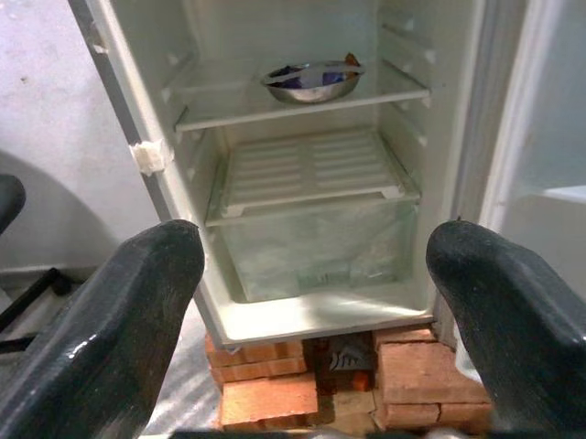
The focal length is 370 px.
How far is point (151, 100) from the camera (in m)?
0.48
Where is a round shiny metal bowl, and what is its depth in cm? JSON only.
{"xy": [312, 80], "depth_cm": 55.5}
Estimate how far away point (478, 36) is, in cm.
41.5
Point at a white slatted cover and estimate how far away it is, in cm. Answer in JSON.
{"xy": [312, 169], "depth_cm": 71.0}
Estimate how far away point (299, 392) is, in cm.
80.3
